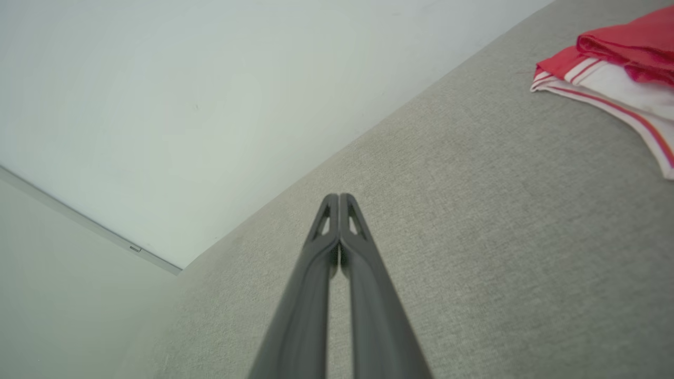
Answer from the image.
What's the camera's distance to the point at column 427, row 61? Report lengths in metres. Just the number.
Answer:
0.570
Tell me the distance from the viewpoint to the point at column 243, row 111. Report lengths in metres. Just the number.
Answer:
0.657
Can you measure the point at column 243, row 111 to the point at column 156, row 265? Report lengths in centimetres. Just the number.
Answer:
79.6
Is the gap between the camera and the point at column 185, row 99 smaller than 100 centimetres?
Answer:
yes
